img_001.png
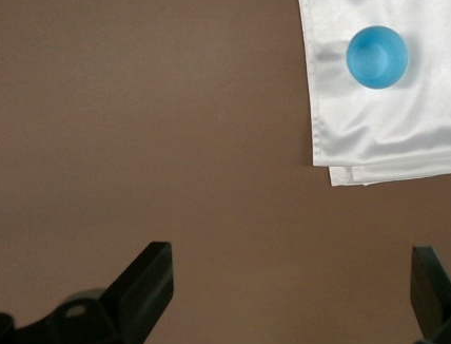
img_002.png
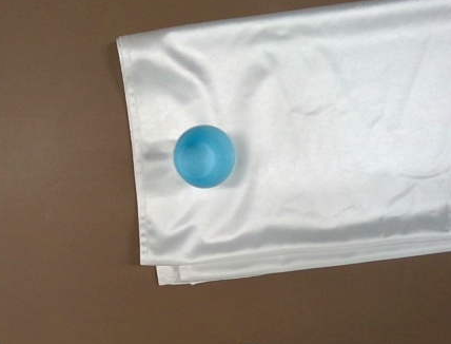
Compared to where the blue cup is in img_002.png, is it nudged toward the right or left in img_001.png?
right
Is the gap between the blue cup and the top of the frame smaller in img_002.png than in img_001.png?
no
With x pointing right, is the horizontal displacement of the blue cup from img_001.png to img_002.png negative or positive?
negative
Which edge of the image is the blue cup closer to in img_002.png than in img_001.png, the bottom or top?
bottom
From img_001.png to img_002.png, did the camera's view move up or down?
up
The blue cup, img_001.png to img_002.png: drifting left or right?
left
